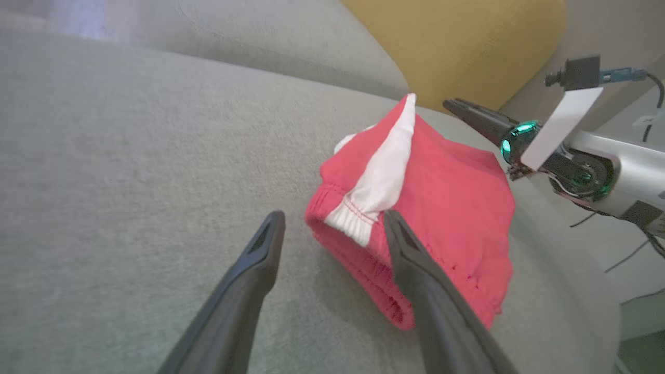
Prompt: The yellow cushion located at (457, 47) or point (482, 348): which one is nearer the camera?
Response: Point (482, 348).

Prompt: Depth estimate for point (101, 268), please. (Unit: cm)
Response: It's roughly 10.5 cm from the lens.

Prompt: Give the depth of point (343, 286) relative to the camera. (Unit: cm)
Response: 15.7 cm from the camera.

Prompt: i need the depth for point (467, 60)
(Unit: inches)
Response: 24.4 in.

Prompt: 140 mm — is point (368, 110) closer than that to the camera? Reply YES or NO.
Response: NO

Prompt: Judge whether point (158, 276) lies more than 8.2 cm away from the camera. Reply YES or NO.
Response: YES

